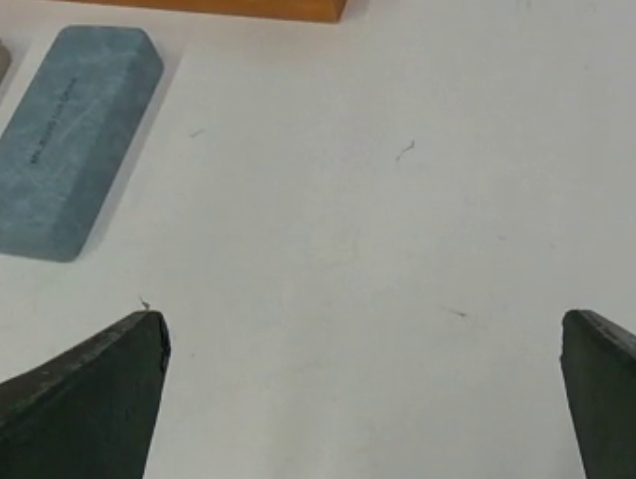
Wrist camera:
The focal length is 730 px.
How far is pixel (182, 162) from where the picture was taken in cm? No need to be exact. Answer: 47
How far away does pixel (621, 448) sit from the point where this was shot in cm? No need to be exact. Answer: 11
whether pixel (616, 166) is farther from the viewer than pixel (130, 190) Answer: nope
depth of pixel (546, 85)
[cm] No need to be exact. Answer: 44
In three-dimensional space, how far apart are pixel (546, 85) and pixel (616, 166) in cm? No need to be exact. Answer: 7
